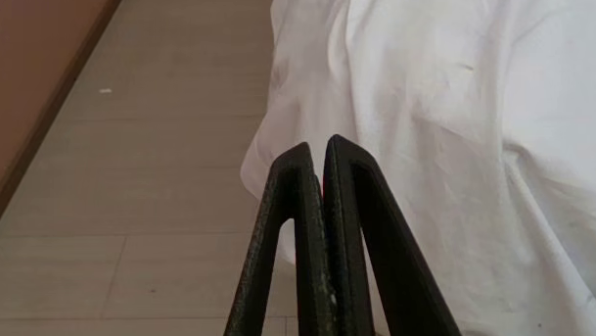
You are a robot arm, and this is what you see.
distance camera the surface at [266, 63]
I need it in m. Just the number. 1.70
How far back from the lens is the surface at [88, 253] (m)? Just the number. 1.14
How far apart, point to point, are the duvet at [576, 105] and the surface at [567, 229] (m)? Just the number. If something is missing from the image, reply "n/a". 0.07
